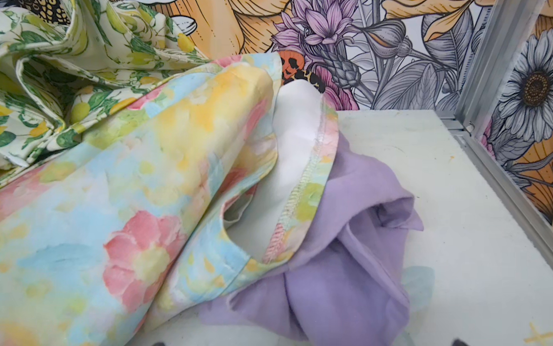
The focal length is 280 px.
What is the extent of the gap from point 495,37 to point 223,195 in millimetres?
412

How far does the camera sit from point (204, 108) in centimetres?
16.8

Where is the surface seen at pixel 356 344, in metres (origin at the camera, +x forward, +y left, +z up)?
(0.138, -0.043, -0.086)

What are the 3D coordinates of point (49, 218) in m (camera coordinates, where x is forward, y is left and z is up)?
(0.143, 0.105, -0.021)

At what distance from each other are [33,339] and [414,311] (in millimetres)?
218

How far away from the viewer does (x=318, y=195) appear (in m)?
0.162

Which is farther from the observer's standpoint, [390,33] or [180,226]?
[390,33]

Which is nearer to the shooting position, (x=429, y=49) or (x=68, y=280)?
(x=68, y=280)

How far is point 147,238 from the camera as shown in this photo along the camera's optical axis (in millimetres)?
150

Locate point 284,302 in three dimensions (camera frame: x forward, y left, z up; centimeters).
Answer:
(15.5, -0.5, -6.9)

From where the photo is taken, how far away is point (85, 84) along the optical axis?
261mm

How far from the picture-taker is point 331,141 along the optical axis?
0.683ft

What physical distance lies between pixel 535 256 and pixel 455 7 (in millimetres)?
308

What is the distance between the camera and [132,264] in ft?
0.482

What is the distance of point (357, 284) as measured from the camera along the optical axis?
0.517 ft

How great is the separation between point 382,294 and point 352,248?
3.5 centimetres

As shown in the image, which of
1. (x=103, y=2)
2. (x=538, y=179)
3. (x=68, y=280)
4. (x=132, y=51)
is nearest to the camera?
(x=68, y=280)

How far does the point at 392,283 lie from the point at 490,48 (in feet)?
1.274

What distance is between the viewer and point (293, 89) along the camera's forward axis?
25.3 centimetres

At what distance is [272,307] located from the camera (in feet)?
0.491

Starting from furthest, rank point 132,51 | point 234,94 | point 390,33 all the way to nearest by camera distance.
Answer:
point 390,33 > point 132,51 > point 234,94

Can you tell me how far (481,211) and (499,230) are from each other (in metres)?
0.024

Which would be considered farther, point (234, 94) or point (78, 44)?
point (78, 44)
